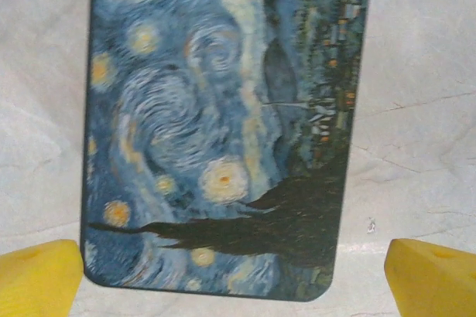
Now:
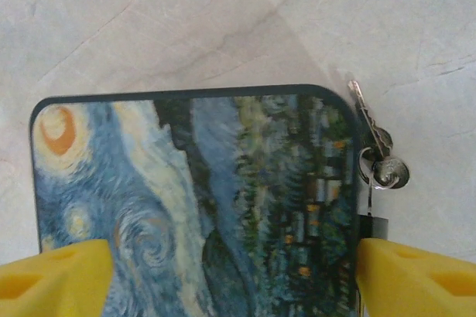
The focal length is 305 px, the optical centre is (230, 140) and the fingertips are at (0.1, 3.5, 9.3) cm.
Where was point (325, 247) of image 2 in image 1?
[347, 46]
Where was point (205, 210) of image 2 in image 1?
[270, 24]
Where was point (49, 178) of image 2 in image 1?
out of view
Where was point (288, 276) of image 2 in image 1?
[323, 67]
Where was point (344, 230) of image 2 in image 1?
[359, 36]
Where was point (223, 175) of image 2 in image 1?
out of view
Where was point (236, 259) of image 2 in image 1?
[289, 58]
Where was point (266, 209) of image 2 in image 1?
[314, 22]
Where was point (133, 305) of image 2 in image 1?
[194, 105]
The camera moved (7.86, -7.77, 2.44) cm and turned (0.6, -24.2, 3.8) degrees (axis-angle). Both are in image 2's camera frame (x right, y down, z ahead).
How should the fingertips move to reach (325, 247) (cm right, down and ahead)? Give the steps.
Match in image 1: (347, 46)
Lens distortion: small
With the camera's turn undone = (347, 46) rotated by (-0.6, 24.2, -3.8) degrees = (526, 5)
Parallax in y = 5 − 247 = -242 px
Pixels from centre = 5 − 140 = -135 px
Depth = (focal length × move down − pixels from centre × move ahead) ÷ parallax = (305 × (-7.77) − (-135) × 2.44) ÷ (-242) = (-2369.85 − (-329.4)) ÷ (-242) = -2040.45 ÷ (-242) = 8.4 cm
Right of the camera = (x − centre x) × depth ÷ focal length = (325 − 230) × 8.4 ÷ 305 = 2.6 cm
Down from the camera = (y − centre y) × depth ÷ focal length = (247 − 140) × 8.4 ÷ 305 = 2.9 cm
From the fingertips = (right, down, depth) − fingertips = (2.6, 2.9, 8.4) − (0.1, 3.5, 9.3) = (2.5, -0.6, -0.9) cm
Between the fingers? maybe
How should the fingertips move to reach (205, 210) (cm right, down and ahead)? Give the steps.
Match in image 1: (270, 24)
Lens distortion: small
With the camera's turn undone = (270, 24) rotated by (-0.6, 24.2, -3.8) degrees = (408, 2)
Parallax in y = 2 − 210 = -208 px
Pixels from centre = 2 − 140 = -138 px
Depth = (focal length × move down − pixels from centre × move ahead) ÷ parallax = (305 × (-7.77) − (-138) × 2.44) ÷ (-208) = (-2369.85 − (-336.72)) ÷ (-208) = -2033.13 ÷ (-208) = 9.8 cm
Right of the camera = (x − centre x) × depth ÷ focal length = (205 − 230) × 9.8 ÷ 305 = -0.8 cm
Down from the camera = (y − centre y) × depth ÷ focal length = (210 − 140) × 9.8 ÷ 305 = 2.2 cm
From the fingertips = (right, down, depth) − fingertips = (-0.8, 2.2, 9.8) − (0.1, 3.5, 9.3) = (-0.9, -1.3, 0.5) cm
Between the fingers? maybe
